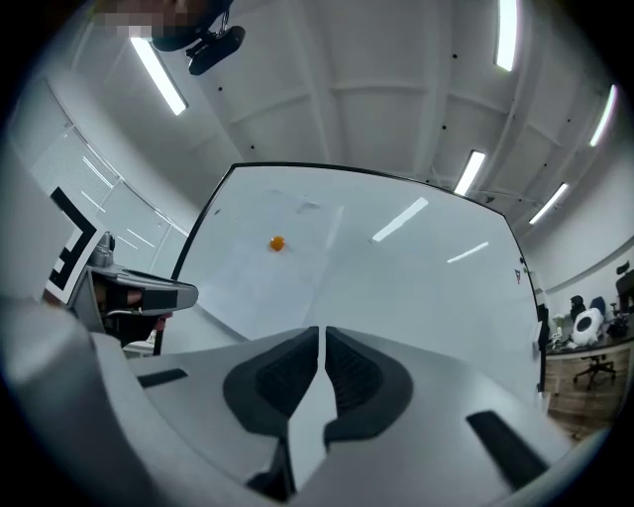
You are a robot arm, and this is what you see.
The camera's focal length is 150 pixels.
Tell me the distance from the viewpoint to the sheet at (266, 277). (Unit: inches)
10.4 in

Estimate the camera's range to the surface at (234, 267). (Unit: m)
0.270 m

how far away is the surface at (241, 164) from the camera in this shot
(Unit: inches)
17.4 in

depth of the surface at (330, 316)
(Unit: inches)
9.4 in

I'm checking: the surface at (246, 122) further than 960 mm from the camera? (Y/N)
Y

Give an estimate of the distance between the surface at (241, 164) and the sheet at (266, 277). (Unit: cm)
43.2 cm

